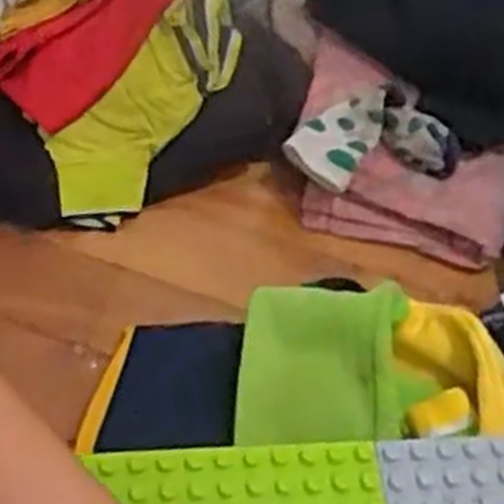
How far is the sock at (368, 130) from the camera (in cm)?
99.6
